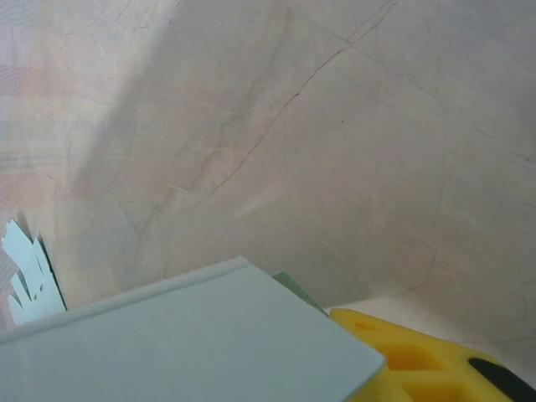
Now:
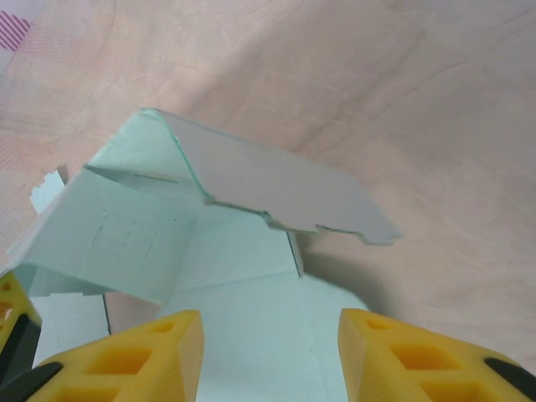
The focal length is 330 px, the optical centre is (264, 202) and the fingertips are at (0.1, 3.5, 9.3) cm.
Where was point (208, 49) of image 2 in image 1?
[93, 71]
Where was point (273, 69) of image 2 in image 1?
[152, 88]
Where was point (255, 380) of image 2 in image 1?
out of view
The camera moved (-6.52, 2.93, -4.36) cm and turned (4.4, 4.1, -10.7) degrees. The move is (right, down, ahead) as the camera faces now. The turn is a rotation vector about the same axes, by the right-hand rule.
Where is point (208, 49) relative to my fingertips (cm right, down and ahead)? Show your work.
Same point in image 1: (93, 71)
Lens distortion: small
Without the rotation = (93, 71) rotated by (-4.4, -4.1, 10.7) degrees = (94, 64)
Disparity in x = 94 - 208 = -114 px
Pixels from centre = 94 - 264 = -170 px
Depth = (focal length * move right - pixels from centre * move ahead) / disparity = (330 * (-6.52) - (-170) * (-4.36)) / (-114) = (-2151.6 - 741.2) / (-114) = -2892.8 / (-114) = 25.4 cm
Right of the camera = (x - centre x) * depth / focal length = (208 - 264) * 25.4 / 330 = -4.3 cm
Down from the camera = (y - centre y) * depth / focal length = (49 - 202) * 25.4 / 330 = -11.8 cm
Offset = (right, down, depth) - fingertips = (-4.3, -11.8, 25.4) - (0.1, 3.5, 9.3) = (-4.4, -15.3, 16.1) cm
Is that point where the fingertips would close? no
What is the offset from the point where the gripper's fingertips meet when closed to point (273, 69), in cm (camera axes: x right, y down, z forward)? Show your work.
Same point in image 1: (152, 88)
Lens distortion: small
Without the rotation = (152, 88) rotated by (-4.4, -4.1, 10.7) degrees = (149, 92)
Disparity in x = 149 - 273 = -124 px
Pixels from centre = 149 - 264 = -115 px
Depth = (focal length * move right - pixels from centre * move ahead) / disparity = (330 * (-6.52) - (-115) * (-4.36)) / (-124) = (-2151.6 - 501.4) / (-124) = -2653 / (-124) = 21.4 cm
Right of the camera = (x - centre x) * depth / focal length = (273 - 264) * 21.4 / 330 = 0.6 cm
Down from the camera = (y - centre y) * depth / focal length = (69 - 202) * 21.4 / 330 = -8.6 cm
Offset = (right, down, depth) - fingertips = (0.6, -8.6, 21.4) - (0.1, 3.5, 9.3) = (0.5, -12.1, 12.1) cm
Is that point where the fingertips would close? no
